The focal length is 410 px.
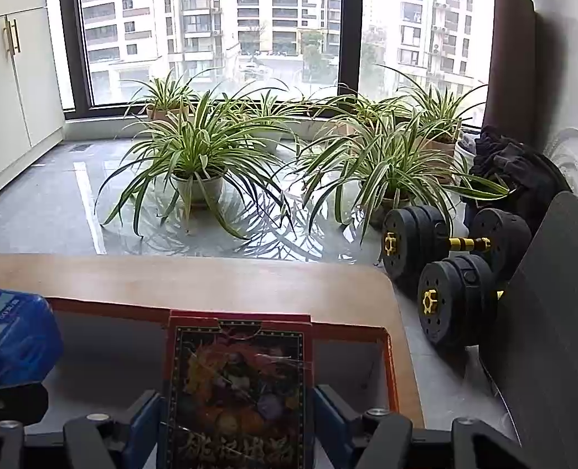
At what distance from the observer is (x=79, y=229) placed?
111.9 cm

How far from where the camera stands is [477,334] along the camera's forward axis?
0.730 meters

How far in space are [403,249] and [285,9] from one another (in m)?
1.200

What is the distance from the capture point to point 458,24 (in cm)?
149.5

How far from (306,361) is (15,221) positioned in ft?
4.437

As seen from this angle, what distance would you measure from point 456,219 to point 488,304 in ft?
1.884

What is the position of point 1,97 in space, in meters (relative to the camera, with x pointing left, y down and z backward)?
(1.048, -0.570, -1.223)

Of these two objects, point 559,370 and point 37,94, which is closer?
point 559,370

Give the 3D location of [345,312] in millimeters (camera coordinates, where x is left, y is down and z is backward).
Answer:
(-44, 59, -315)

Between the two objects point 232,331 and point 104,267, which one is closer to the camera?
point 232,331

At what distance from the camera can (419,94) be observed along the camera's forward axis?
4.735 ft

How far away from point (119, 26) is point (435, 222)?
156.1 centimetres

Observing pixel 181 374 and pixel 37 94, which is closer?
pixel 181 374

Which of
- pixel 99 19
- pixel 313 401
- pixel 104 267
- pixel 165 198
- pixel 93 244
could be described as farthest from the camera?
pixel 99 19

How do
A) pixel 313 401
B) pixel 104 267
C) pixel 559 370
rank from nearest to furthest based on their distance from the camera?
pixel 313 401 < pixel 104 267 < pixel 559 370

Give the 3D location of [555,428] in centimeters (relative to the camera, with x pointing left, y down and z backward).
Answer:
(-44.1, 28.3, -50.5)

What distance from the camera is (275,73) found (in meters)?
1.705

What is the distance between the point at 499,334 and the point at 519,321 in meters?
0.064

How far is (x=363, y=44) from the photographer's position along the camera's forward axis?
158.9cm

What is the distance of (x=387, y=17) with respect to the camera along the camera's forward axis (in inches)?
59.74

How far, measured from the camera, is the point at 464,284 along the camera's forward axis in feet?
2.353

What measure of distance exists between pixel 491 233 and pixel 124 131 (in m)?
1.548

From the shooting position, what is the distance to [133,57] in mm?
1662
